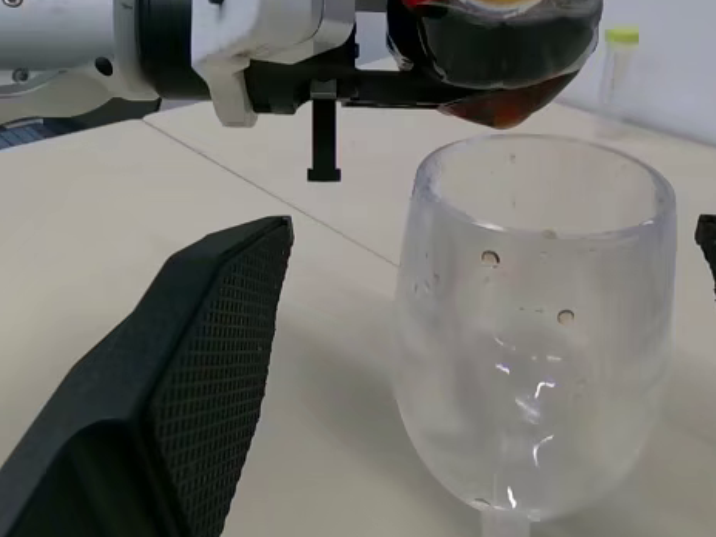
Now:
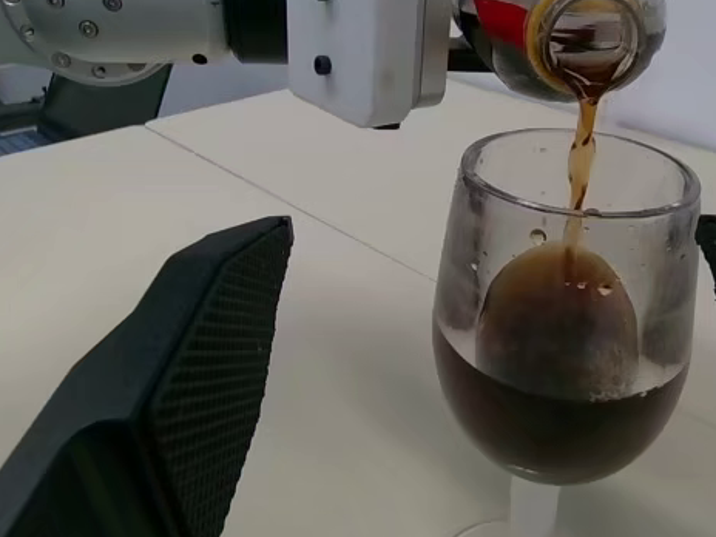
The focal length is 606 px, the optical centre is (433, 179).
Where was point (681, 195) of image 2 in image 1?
[655, 210]
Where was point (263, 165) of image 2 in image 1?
[257, 161]
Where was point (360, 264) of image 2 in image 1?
[350, 264]
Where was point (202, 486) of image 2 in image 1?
on the gripper
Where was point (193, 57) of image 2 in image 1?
moved
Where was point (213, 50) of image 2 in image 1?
moved
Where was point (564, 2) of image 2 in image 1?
moved
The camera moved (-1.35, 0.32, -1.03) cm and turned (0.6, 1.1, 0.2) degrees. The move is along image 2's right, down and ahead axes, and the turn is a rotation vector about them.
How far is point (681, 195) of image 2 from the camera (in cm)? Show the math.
In image 1: (655, 210)
Lens distortion: small
Without the rotation = (655, 210) rotated by (-0.6, -1.1, -0.2) degrees = (642, 215)
Disparity in x = 642 − 681 = -39 px
Pixels from centre = 642 − 433 = 209 px
Depth = (focal length × move right − pixels from centre × move ahead) / disparity = (606 × (-1.35) − 209 × (-1.03)) / (-39) = (-818.1 − (-215.27)) / (-39) = -602.83 / (-39) = 15.5 cm
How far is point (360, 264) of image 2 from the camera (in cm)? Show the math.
In image 1: (350, 264)
Lens distortion: small
Without the rotation = (350, 264) rotated by (-0.6, -1.1, -0.2) degrees = (338, 271)
Disparity in x = 338 − 360 = -22 px
Pixels from centre = 338 − 433 = -95 px
Depth = (focal length × move right − pixels from centre × move ahead) / disparity = (606 × (-1.35) − (-95) × (-1.03)) / (-22) = (-818.1 − 97.85) / (-22) = -915.95 / (-22) = 41.6 cm
